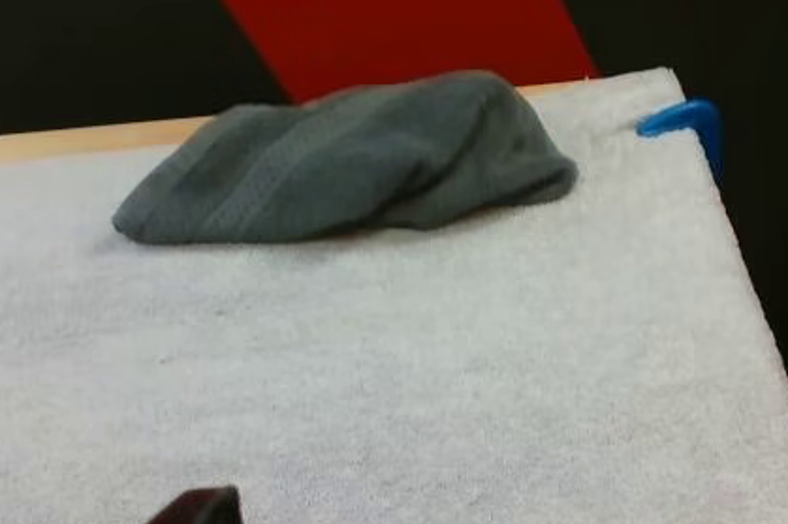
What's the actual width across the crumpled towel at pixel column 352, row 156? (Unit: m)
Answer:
Around 0.087 meters
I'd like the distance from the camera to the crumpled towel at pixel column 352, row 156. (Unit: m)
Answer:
Around 0.675 meters
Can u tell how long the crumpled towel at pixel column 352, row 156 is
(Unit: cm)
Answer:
Around 26.7 centimeters
